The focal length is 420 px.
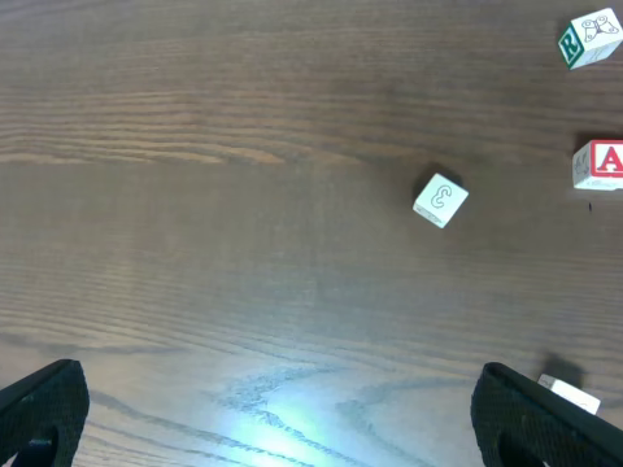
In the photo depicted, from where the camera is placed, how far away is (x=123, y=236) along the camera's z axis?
1.347 feet

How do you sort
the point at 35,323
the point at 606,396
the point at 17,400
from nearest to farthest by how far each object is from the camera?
1. the point at 17,400
2. the point at 606,396
3. the point at 35,323

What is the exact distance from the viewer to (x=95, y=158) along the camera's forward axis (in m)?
0.432

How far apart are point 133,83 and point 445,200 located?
34.4cm

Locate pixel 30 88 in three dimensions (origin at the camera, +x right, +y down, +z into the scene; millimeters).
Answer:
(-328, -169, 463)

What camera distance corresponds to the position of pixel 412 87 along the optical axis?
1.305 feet

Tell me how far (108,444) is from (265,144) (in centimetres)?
31.8

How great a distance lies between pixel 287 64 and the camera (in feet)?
1.378

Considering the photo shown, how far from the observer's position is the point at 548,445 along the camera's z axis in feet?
0.241

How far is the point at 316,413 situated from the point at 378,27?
0.361 meters

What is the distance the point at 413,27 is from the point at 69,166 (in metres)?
0.380

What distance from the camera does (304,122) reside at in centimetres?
40.6

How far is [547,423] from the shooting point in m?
0.073

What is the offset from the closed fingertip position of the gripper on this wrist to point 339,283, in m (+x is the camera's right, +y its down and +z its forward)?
(0.033, 0.010, 0.279)

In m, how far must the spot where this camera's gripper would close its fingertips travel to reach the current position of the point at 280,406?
0.290

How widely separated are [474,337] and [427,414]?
7.2 cm

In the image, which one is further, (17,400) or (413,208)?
(413,208)

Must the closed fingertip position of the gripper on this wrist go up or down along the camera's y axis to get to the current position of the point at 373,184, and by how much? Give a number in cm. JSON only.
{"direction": "up", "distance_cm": 7.8}

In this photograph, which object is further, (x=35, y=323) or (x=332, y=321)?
(x=35, y=323)

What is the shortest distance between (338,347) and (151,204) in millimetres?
228

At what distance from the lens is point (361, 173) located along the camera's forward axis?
0.389 metres

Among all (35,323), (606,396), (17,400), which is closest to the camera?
(17,400)

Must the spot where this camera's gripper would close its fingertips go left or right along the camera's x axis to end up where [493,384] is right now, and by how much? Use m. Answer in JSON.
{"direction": "right", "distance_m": 0.047}

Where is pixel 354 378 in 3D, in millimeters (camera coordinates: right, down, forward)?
(36, 121, 357)

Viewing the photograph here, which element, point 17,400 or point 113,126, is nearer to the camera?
point 17,400

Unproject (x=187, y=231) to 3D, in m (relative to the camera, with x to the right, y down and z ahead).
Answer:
(-0.121, -0.002, 0.402)

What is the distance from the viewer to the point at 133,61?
449mm
